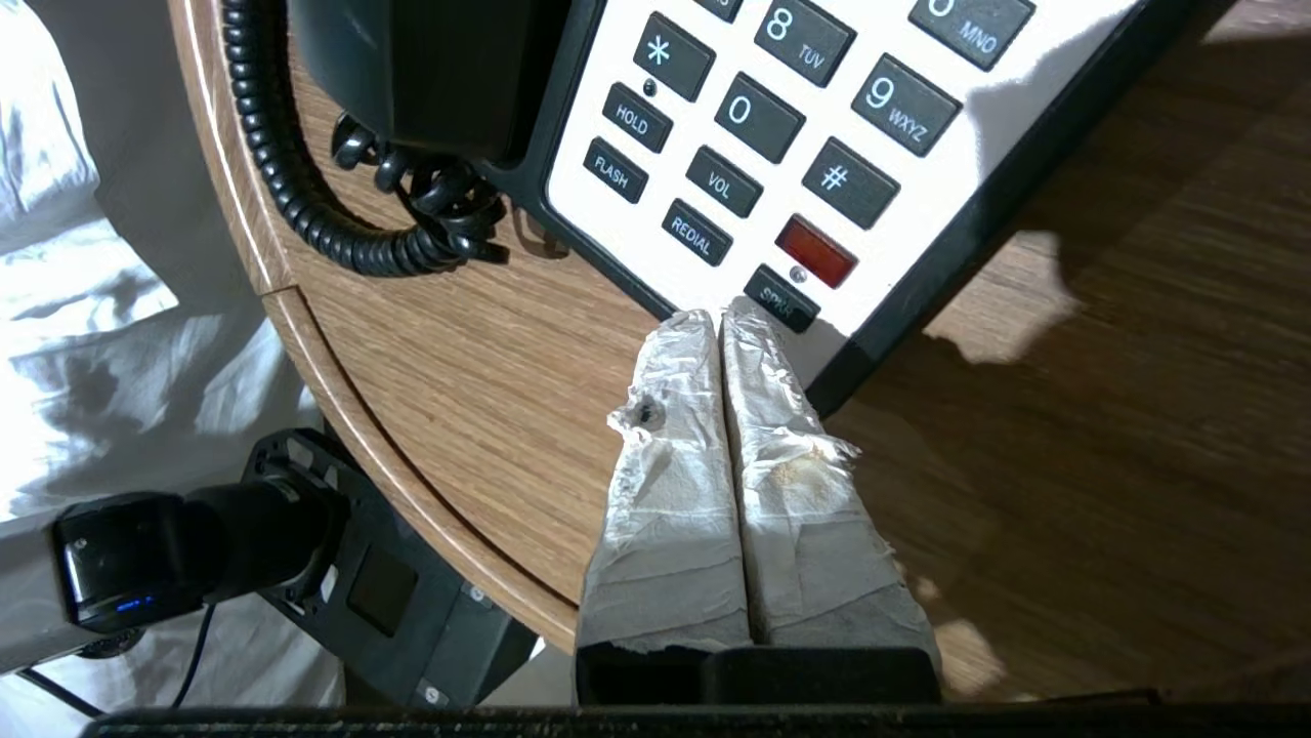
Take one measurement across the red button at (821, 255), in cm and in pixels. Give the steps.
Physical size ≈ 1.4 cm
Edges: (785, 227), (847, 276)
Size in the image = √((847 - 785)² + (276 - 227)²) = 79 px
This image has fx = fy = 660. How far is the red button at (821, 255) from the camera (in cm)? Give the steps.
Depth = focal length × physical size / size in the image = 660 × 1.4 / 79 = 11.7 cm
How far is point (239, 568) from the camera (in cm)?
44.5
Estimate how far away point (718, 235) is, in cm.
12.1
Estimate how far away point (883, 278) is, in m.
0.110
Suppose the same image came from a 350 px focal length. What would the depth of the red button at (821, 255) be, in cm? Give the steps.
Depth = focal length × physical size / size in the image = 350 × 1.4 / 79 = 6.2 cm
